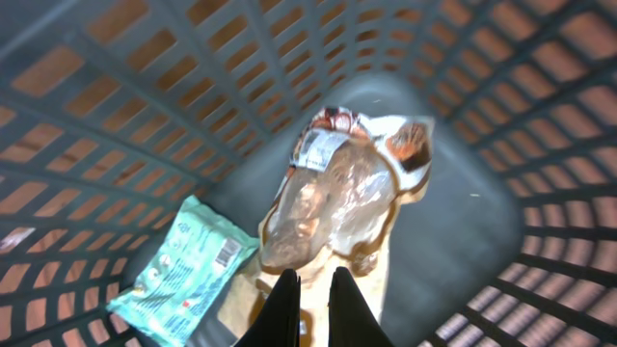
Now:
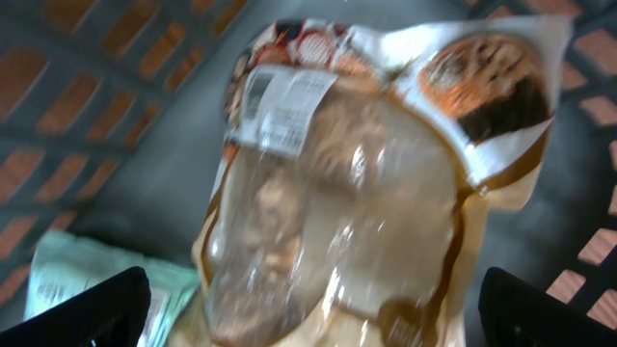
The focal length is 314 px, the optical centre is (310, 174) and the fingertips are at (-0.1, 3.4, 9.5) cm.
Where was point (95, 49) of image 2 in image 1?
[253, 110]
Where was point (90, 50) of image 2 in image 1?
[252, 111]
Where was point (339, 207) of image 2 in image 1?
[340, 199]
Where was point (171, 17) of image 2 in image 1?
[285, 101]
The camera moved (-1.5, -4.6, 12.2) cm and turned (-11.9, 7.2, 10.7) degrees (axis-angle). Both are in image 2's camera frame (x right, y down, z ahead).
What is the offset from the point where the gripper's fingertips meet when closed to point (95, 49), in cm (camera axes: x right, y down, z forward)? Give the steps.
In image 1: (253, 110)
Lens distortion: small
With the camera's turn undone = (253, 110) rotated by (11.9, -7.2, -10.7) degrees = (187, 52)
Disparity in x = 187 - 95 = 92 px
Pixels from centre = 187 - 310 = -123 px
Depth = (focal length * move right - pixels from centre * move ahead) / disparity = (314 * (-1.5) - (-123) * 12.2) / 92 = (-471 - (-1500.6)) / 92 = 1029.6 / 92 = 11.2 cm
Right of the camera = (x - centre x) * depth / focal length = (95 - 310) * 11.2 / 314 = -7.7 cm
Down from the camera = (y - centre y) * depth / focal length = (49 - 174) * 11.2 / 314 = -4.5 cm
From the fingertips = (right, down, depth) - fingertips = (-7.7, -4.5, 11.2) - (-0.1, 3.4, 9.5) = (-7.6, -7.9, 1.7) cm
Between the fingers? no
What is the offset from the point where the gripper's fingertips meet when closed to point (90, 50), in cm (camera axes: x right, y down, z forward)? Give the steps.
In image 1: (252, 111)
Lens distortion: small
With the camera's turn undone = (252, 111) rotated by (11.9, -7.2, -10.7) degrees = (186, 53)
Disparity in x = 186 - 90 = 96 px
Pixels from centre = 186 - 310 = -124 px
Depth = (focal length * move right - pixels from centre * move ahead) / disparity = (314 * (-1.5) - (-124) * 12.2) / 96 = (-471 - (-1512.8)) / 96 = 1041.8 / 96 = 10.9 cm
Right of the camera = (x - centre x) * depth / focal length = (90 - 310) * 10.9 / 314 = -7.6 cm
Down from the camera = (y - centre y) * depth / focal length = (50 - 174) * 10.9 / 314 = -4.3 cm
From the fingertips = (right, down, depth) - fingertips = (-7.6, -4.3, 10.9) - (-0.1, 3.4, 9.5) = (-7.5, -7.7, 1.4) cm
Between the fingers? no
